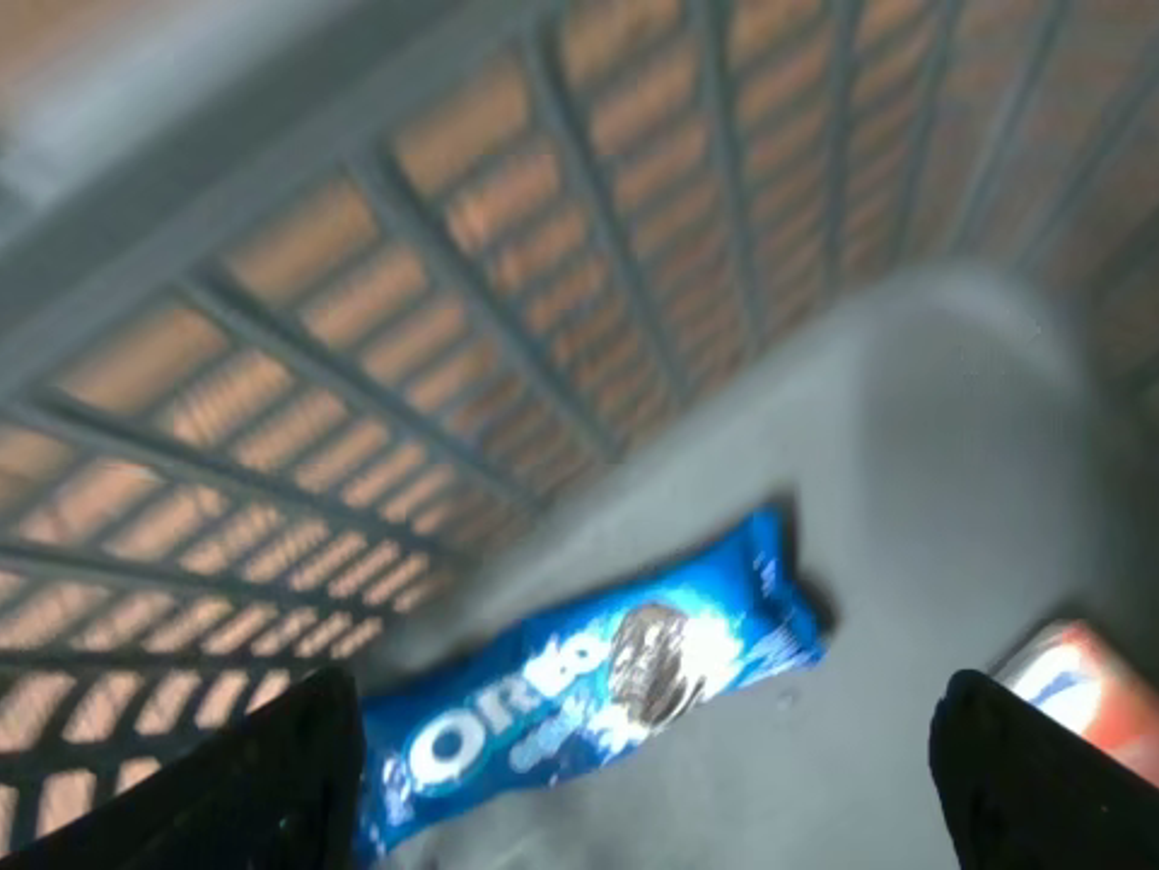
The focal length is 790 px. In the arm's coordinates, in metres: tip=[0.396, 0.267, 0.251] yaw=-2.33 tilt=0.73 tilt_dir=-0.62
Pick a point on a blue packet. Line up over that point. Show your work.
Blue packet: at (517, 721)
Where the gripper would land: (704, 675)
Gap right in the image ≈ -0.071 m
Gap up in the image ≈ -0.018 m
Image right, in the arm's axes = (cos(yaw), sin(yaw)) = (cos(-2.33), sin(-2.33)) = (-0.688, -0.725)
Image up, in the arm's axes = (-sin(yaw), cos(yaw)) = (0.725, -0.688)
Move = gap right × image right + gap up × image up = -0.071 × (-0.688, -0.725) + (-0.018) × (0.725, -0.688) = (0.036, 0.064) m
New position = tip + move = (0.396, 0.267) + (0.036, 0.064) = (0.432, 0.331) m
Distance to move = √(0.036² + 0.064²) = 0.073 m
Lined up already (within 0.02 m)? 0.073 ≥ 0.02, so no
